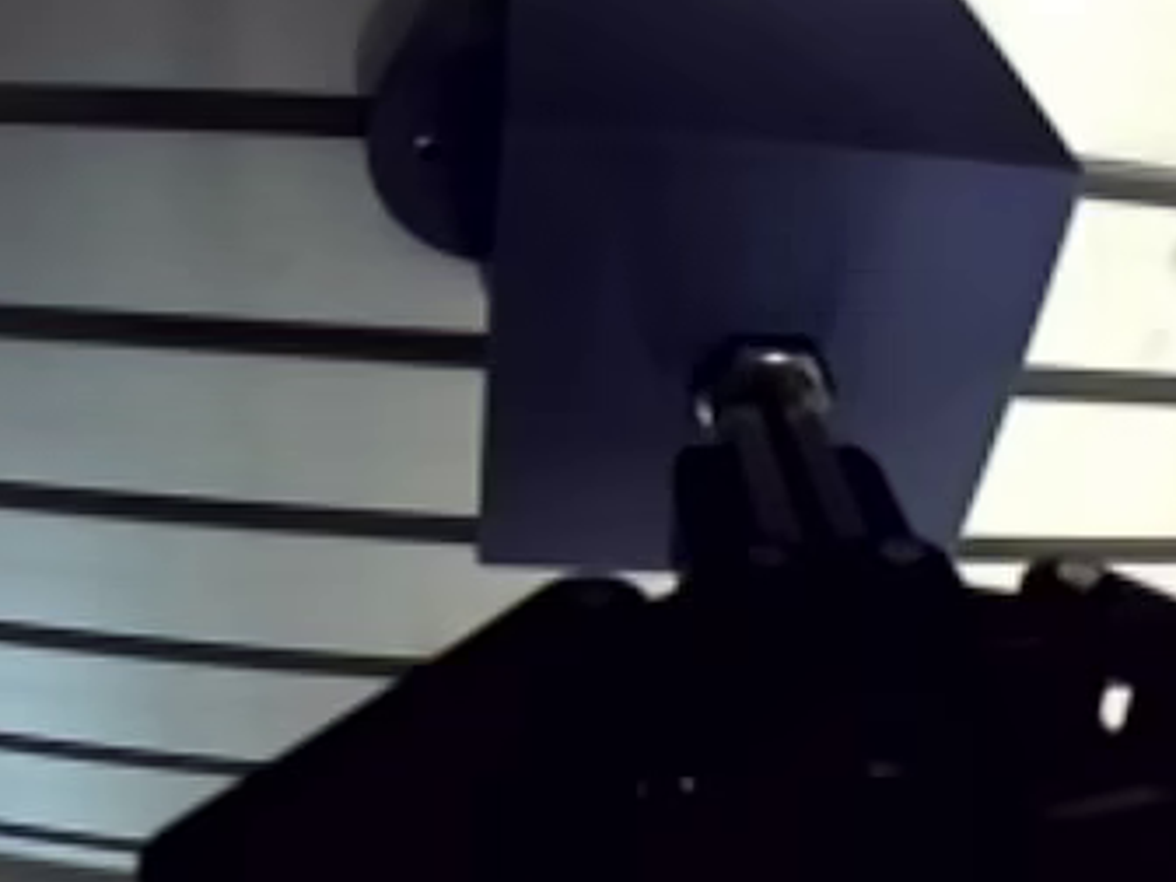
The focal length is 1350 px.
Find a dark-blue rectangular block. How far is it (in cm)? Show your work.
Position in the image: (789, 176)
Opposite edges: (490, 250), (1050, 269)
Size in pixels = √((1050 − 490)² + (269 − 250)²) = 560 px
True size ≈ 7.4 cm
Depth = focal length × true size ÷ size in pixels = 1350 × 7.4 ÷ 560 = 17.8 cm
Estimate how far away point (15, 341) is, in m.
0.27
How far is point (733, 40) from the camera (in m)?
0.18
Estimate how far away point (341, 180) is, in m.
0.24
